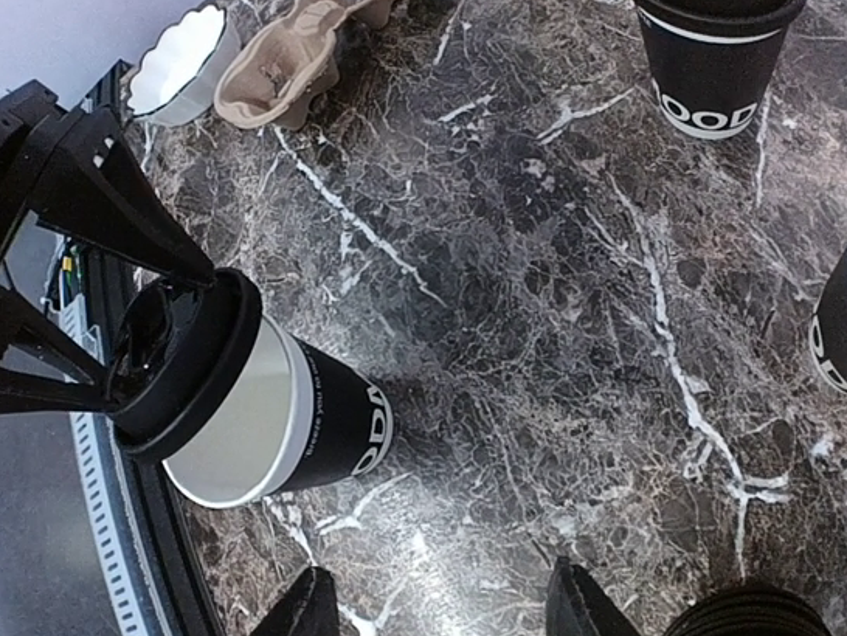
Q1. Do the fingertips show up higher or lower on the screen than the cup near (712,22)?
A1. The fingertips are lower in the photo.

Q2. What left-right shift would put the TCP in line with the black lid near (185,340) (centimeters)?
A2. Just about 8.8 centimeters to the left.

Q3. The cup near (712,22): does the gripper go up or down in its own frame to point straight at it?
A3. It's up in the gripper's frame.

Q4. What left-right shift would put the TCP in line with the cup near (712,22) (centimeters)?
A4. Just about 10.8 centimeters to the right.

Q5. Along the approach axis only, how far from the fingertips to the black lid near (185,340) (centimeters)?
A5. About 8.5 centimeters, forward only.

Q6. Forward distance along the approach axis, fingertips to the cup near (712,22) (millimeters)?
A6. Roughly 144 millimeters.

